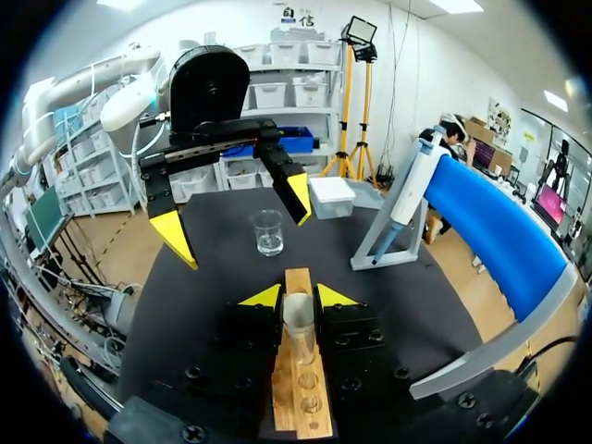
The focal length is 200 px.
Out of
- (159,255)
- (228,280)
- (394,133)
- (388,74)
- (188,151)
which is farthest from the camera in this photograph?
(394,133)

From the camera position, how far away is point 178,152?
13.6cm

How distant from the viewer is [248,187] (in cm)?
192.4

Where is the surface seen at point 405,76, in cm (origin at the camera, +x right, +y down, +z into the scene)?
(135.2, -180.5, 174.4)

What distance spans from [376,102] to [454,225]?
239.2cm

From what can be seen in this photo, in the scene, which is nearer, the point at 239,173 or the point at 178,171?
the point at 178,171

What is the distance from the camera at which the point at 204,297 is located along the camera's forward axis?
12.76 inches

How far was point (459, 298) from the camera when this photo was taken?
289 millimetres

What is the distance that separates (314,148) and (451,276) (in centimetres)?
171.9

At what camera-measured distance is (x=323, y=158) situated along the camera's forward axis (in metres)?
2.23

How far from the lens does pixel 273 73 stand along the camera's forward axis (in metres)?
1.61

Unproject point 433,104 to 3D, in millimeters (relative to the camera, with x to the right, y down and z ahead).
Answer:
(1910, -1606, 1970)

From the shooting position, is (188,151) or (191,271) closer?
(188,151)

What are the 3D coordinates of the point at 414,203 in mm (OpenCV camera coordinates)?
(154, -18, 230)

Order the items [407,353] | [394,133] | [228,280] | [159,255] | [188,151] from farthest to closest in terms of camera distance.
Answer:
[394,133] > [159,255] > [228,280] > [407,353] > [188,151]

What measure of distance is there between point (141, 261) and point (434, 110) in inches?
155.03

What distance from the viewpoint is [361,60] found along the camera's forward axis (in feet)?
4.64

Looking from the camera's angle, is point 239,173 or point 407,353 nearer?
point 407,353

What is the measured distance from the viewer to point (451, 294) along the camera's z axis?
0.30 meters

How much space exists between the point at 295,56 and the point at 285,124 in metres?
0.89

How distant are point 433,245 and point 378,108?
170.0 cm

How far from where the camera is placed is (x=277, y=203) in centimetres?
59.8

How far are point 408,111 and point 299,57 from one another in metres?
1.63
